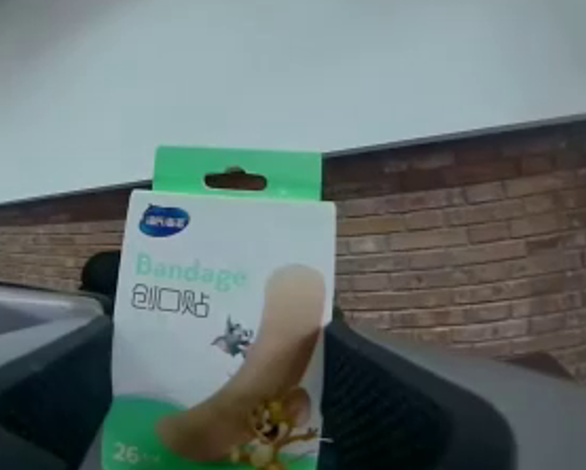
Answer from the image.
(1) Roughly how far is the spot at [413, 333] from the spot at [75, 295] in the actual scene? Round it.
Solution: Approx. 103 cm
(2) Depth of the spot at [75, 295] from the viewer? Round it.
Solution: Approx. 14 cm
(3) Please compute the straight-line distance between the spot at [7, 109] and the spot at [369, 401]. Round it.
Solution: Approx. 229 cm
(4) How far is the spot at [168, 134] from where the picture was taken? Round it.
Solution: Approx. 105 cm
(5) From where this photo was taken, how far away is the spot at [369, 401]? Round it.
Solution: Approx. 8 cm
